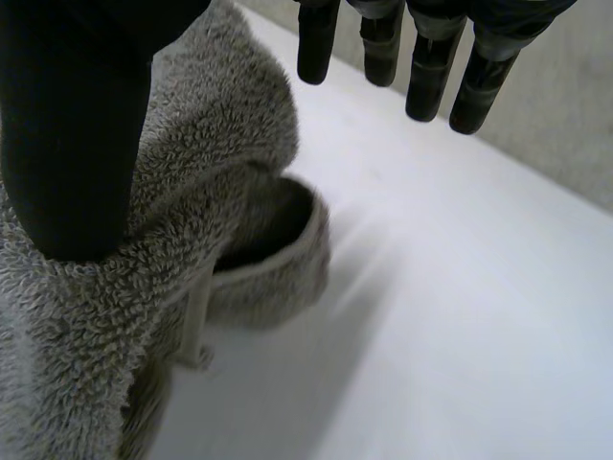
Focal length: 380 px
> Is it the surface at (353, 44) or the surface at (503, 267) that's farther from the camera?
surface at (353, 44)
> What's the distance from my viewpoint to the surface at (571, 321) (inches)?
12.4
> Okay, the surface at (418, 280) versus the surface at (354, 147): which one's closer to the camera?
surface at (418, 280)
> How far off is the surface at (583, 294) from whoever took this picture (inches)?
14.1
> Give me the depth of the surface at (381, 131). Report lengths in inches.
19.4
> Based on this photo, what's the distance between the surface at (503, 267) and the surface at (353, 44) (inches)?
20.2
